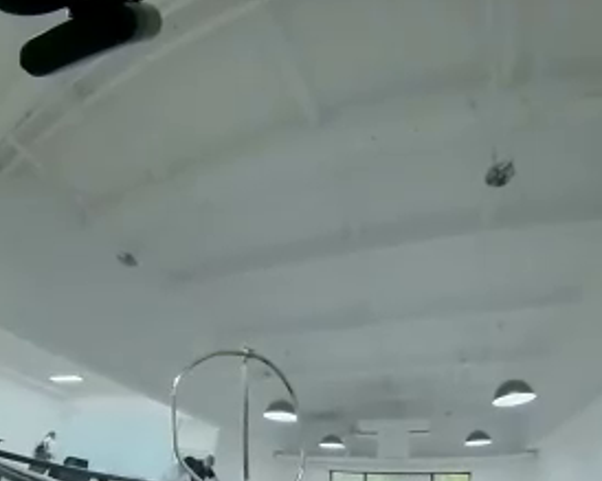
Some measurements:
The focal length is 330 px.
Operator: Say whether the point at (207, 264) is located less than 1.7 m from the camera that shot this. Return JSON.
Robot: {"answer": false}
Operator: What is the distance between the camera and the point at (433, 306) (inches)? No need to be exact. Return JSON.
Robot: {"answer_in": 160}
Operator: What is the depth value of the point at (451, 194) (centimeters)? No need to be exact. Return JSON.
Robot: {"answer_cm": 295}
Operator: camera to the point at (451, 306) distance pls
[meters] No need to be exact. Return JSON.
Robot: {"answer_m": 4.03}
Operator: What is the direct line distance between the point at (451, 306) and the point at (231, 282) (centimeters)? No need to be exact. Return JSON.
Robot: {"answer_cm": 279}
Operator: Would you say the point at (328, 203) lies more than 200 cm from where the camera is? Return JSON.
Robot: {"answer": true}
